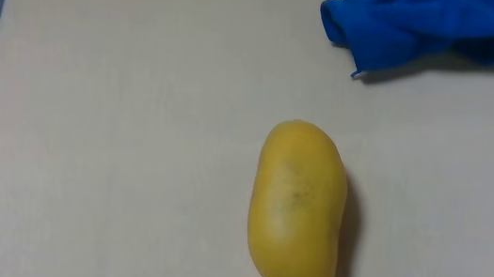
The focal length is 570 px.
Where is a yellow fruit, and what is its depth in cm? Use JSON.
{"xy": [295, 207], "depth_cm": 34.5}
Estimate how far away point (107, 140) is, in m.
0.470
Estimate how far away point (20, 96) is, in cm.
50.1
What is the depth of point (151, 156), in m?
0.458
